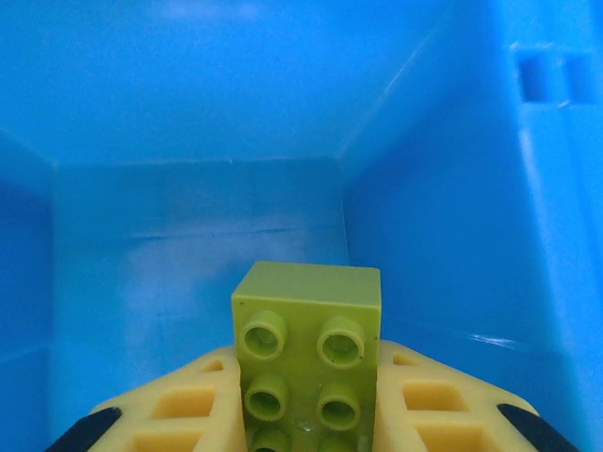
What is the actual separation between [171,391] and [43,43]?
8.6 centimetres

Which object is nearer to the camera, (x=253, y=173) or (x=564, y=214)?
(x=564, y=214)

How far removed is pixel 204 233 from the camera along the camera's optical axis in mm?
161

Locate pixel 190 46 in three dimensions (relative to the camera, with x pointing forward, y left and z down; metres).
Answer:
(0.093, 0.028, -0.046)

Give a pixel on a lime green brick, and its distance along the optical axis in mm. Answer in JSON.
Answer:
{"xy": [306, 349], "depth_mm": 76}

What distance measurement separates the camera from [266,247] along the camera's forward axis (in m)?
0.164

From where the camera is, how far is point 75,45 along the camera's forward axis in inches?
3.51

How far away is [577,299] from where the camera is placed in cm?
6.4

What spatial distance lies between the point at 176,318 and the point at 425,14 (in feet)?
0.454

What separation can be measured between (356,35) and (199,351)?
131 millimetres

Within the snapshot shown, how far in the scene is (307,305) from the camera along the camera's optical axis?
7.4 cm

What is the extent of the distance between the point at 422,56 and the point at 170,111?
8.1 centimetres

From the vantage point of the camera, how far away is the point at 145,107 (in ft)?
0.389

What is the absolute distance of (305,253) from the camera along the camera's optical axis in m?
0.166

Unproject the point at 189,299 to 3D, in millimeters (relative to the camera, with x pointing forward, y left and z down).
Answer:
(156, 48, 31)

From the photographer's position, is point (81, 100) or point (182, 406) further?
point (81, 100)

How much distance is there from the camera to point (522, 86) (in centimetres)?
7.1
